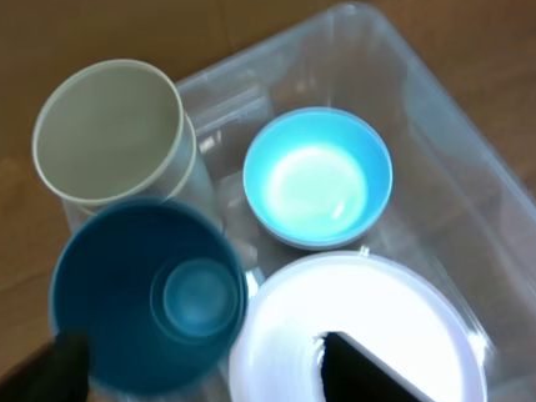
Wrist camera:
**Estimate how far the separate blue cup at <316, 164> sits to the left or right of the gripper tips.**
Roughly 4.0 inches right for the separate blue cup at <316, 164>.

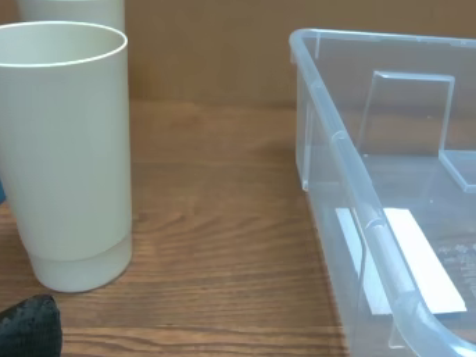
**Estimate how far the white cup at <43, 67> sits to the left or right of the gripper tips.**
Roughly 4.7 inches left for the white cup at <43, 67>.

